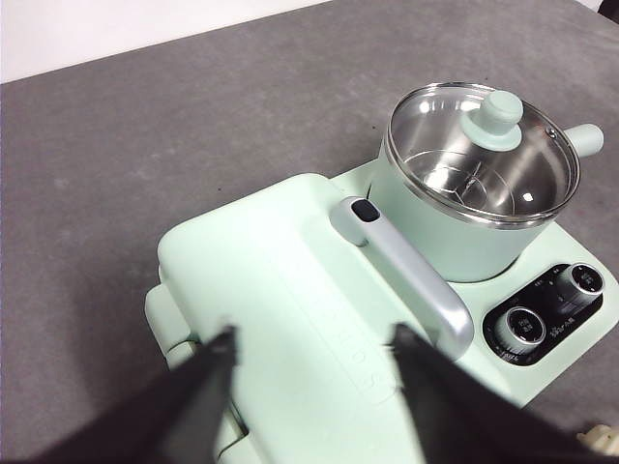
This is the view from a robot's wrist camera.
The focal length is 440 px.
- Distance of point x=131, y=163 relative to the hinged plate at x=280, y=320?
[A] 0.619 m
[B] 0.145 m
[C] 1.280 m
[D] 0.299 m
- [D]
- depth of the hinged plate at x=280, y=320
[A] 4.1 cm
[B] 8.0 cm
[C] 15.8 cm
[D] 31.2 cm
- [D]
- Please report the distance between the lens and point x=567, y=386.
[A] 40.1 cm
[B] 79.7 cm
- [A]
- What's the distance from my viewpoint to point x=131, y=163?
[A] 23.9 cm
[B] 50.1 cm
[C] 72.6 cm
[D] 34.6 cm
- [B]
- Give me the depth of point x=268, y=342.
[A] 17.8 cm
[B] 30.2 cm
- [B]
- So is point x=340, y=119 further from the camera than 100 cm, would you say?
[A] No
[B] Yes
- [A]
